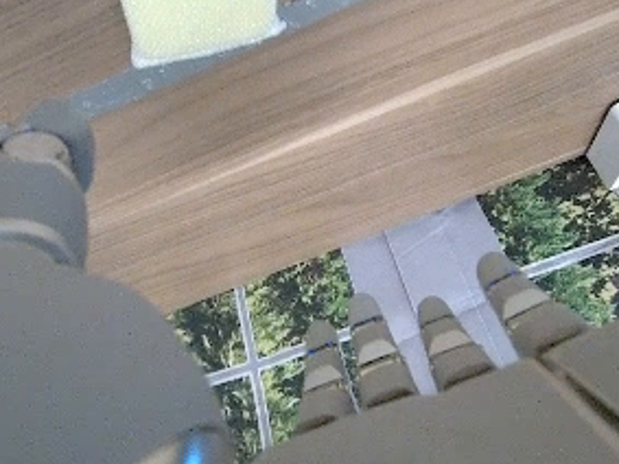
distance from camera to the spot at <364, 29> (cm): 30.5
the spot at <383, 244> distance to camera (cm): 51.0
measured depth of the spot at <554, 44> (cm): 36.3
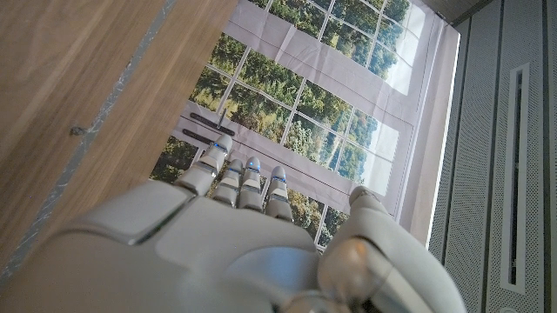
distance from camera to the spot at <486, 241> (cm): 103.7
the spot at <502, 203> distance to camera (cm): 102.9
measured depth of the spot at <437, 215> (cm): 130.9
